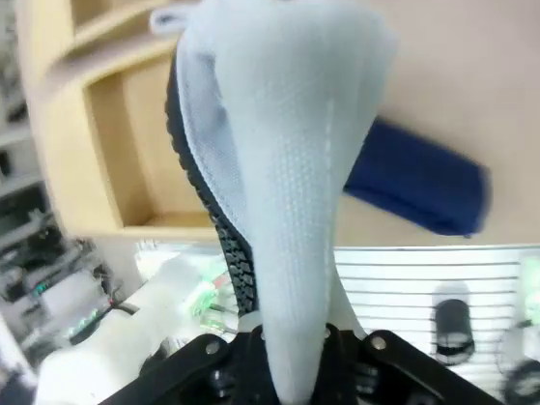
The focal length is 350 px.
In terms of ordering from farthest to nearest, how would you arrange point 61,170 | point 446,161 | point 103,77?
1. point 61,170
2. point 103,77
3. point 446,161

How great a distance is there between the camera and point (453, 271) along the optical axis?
21.59 inches

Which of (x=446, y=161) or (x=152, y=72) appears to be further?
(x=152, y=72)

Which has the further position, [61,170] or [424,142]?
[61,170]

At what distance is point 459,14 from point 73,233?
0.693 meters

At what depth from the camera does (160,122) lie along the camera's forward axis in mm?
481

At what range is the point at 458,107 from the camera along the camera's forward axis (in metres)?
0.338

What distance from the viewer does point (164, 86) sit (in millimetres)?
458

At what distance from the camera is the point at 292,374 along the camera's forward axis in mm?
85

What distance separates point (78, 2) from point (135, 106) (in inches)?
7.39

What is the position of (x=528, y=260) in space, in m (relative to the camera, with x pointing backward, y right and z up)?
(-0.485, 0.454, -0.102)

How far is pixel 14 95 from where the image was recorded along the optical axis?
1.949 meters

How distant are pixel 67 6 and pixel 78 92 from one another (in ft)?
0.431

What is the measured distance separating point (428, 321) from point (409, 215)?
357 millimetres

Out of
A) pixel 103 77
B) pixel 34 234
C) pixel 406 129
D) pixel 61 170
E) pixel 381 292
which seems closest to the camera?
pixel 406 129

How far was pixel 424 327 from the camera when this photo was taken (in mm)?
603

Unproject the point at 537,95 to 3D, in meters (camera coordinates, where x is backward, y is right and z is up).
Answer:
(-0.295, 0.300, 0.121)

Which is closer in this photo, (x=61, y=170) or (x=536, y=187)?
(x=536, y=187)

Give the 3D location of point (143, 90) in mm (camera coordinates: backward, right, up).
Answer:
(-475, -188, 166)

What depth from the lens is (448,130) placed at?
1.148 feet

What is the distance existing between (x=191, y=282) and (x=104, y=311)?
1.856 meters

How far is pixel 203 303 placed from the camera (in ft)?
2.314

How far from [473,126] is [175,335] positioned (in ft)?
2.133
